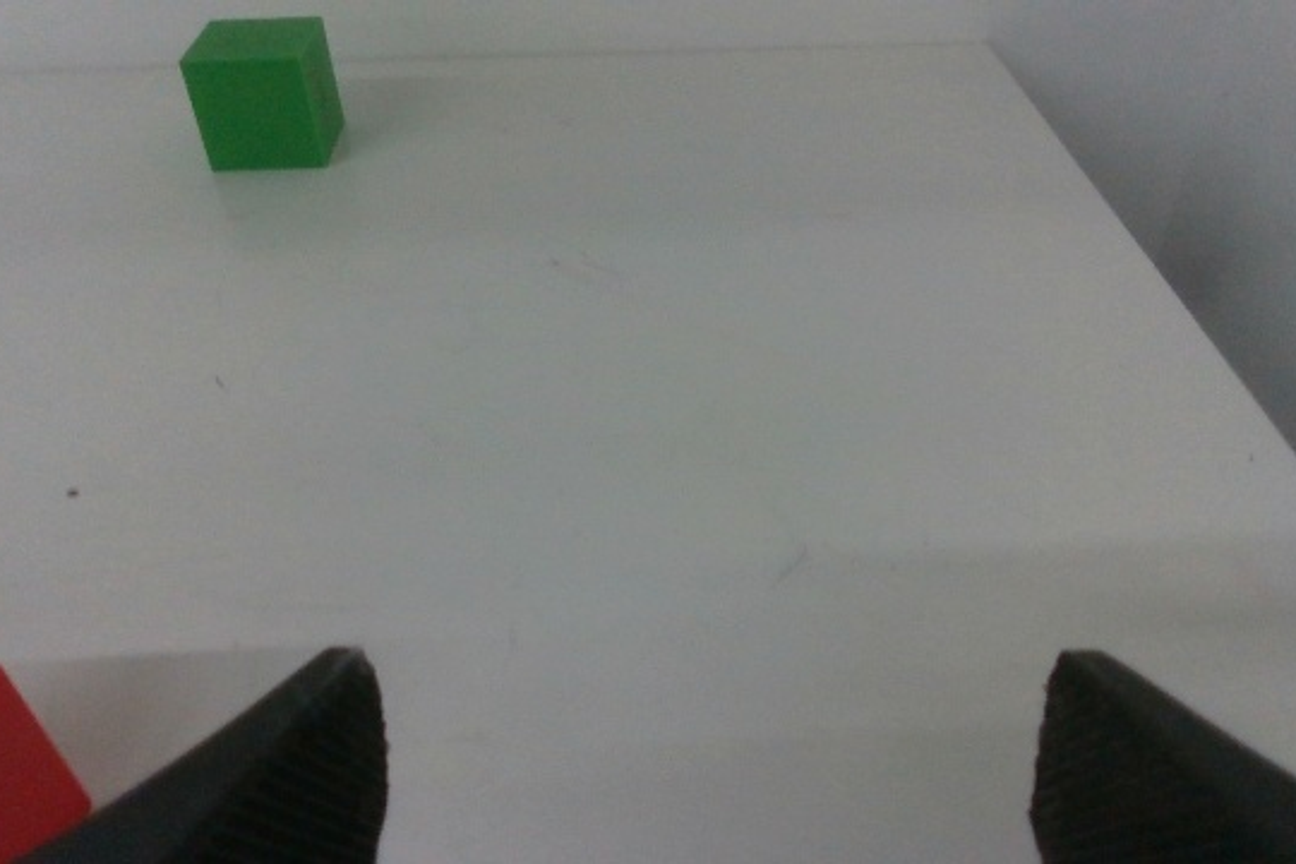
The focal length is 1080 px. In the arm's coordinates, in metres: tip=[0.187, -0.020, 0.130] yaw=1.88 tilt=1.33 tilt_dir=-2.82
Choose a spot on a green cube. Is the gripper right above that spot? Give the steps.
Green cube: pixel (260, 80)
Going straight down, the gripper lands: below the image
Offset right in the image ~ -0.173 m
Offset up in the image ~ 0.378 m
Image right, in the arm's axes = (cos(yaw), sin(yaw)) = (cos(1.88), sin(1.88)) = (-0.304, 0.953)
Image up, in the arm's axes = (-sin(yaw), cos(yaw)) = (-0.953, -0.304)
Move = offset right * image right + offset up * image up = -0.173 * (-0.304, 0.953) + 0.378 * (-0.953, -0.304) = (-0.308, -0.280) m
Goal = tip + move = (0.187, -0.020) + (-0.308, -0.280) = (-0.121, -0.300) m
Distance to move = sqrt((-0.308)**2 + (-0.280)**2) = 0.416 m
Lined up (within 0.02 m)? 0.416 >= 0.02, so no
